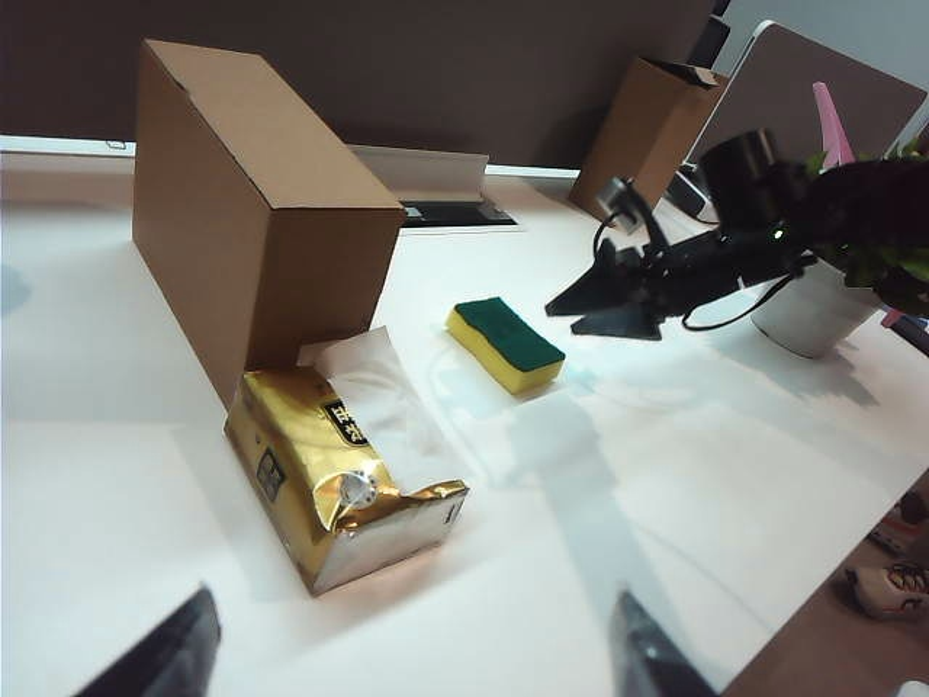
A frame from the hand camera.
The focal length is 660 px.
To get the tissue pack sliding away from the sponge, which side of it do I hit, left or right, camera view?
right
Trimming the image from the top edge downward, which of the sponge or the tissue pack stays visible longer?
the tissue pack
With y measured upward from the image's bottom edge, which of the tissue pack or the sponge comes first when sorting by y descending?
the sponge
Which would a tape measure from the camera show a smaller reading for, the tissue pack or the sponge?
the tissue pack
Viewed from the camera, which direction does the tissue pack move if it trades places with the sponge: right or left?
right
